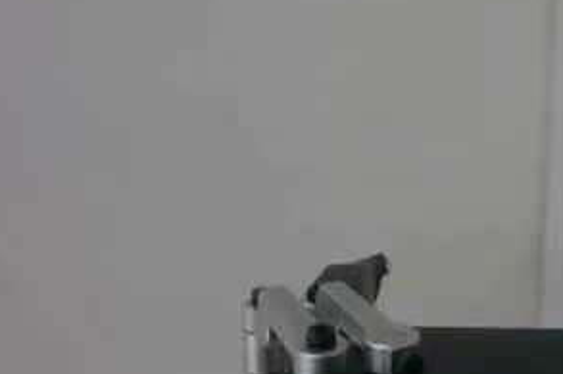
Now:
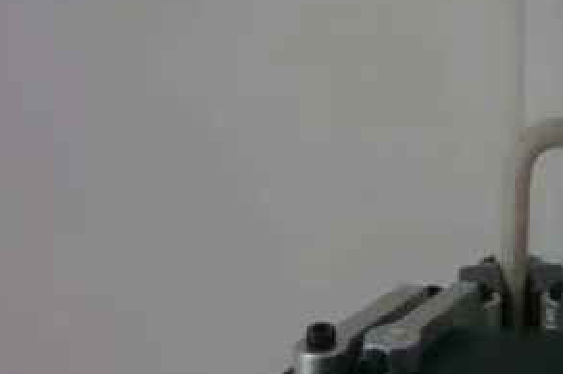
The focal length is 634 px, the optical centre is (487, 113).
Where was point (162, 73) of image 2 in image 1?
[216, 79]
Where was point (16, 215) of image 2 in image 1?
[79, 202]
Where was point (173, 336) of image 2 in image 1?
[215, 317]
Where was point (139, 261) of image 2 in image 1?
[187, 248]
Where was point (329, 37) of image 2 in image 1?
[367, 52]
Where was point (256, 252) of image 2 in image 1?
[293, 243]
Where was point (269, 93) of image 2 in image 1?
[312, 100]
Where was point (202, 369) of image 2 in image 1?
[240, 348]
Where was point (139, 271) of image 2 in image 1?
[187, 257]
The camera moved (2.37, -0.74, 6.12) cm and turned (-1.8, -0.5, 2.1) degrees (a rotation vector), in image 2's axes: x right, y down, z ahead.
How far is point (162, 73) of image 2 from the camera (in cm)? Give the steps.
Match in image 1: (216, 79)
Lens distortion: small
Corrected for the turn = (216, 79) rotated by (1.8, 0.5, -2.1) degrees = (221, 69)
Shift in x = 221 - 162 = 59 px
Pixels from centre = 221 - 487 = -266 px
Depth = (focal length * move right - pixels from centre * move ahead) / shift = (634 * 2.37 - (-266) * 6.12) / 59 = (1502.58 - (-1627.92)) / 59 = 3130.5 / 59 = 53.1 cm
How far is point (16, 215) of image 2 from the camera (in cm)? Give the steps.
Match in image 1: (79, 202)
Lens distortion: too large to triangulate
Depth by eye: about 50.9 cm
